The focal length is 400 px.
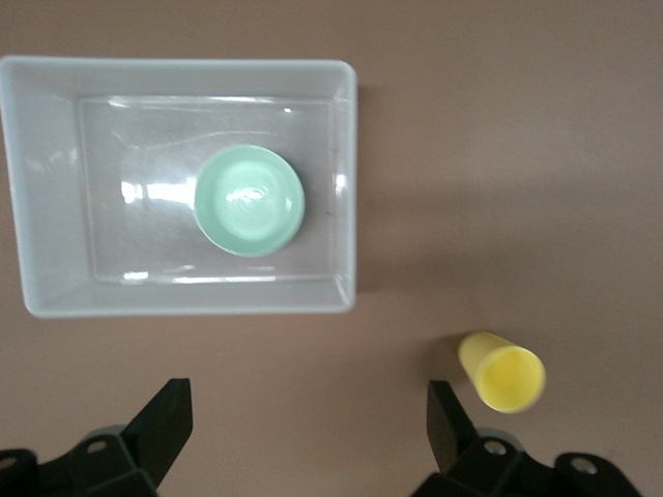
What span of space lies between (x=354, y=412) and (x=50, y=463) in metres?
0.466

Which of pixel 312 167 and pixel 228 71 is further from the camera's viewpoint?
pixel 312 167

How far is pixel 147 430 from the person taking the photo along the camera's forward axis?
11.7 cm

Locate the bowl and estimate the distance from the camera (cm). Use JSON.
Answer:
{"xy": [251, 201], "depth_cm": 48.2}

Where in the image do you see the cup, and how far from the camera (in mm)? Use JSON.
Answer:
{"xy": [502, 373], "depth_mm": 505}

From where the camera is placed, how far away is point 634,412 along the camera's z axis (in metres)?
0.562

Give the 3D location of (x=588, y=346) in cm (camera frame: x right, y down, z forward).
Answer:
(34.6, 12.7, 54.2)

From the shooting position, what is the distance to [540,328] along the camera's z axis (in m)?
0.534

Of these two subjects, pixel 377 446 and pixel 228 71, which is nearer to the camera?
pixel 228 71

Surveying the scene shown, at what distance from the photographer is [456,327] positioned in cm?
52.6

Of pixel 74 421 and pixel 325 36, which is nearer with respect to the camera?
pixel 325 36

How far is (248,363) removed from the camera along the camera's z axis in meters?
0.515

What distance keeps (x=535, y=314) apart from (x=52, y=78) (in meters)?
0.618

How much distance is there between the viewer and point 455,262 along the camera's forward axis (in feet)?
1.679

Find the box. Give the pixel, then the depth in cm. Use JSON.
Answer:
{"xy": [41, 185], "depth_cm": 40.6}

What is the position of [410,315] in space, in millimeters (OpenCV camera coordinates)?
(98, 80, 519)

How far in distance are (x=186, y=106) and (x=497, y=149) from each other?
0.375 m

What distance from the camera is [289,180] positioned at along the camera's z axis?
1.547ft

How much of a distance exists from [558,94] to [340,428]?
508mm

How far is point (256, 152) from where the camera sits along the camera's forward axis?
17.98 inches
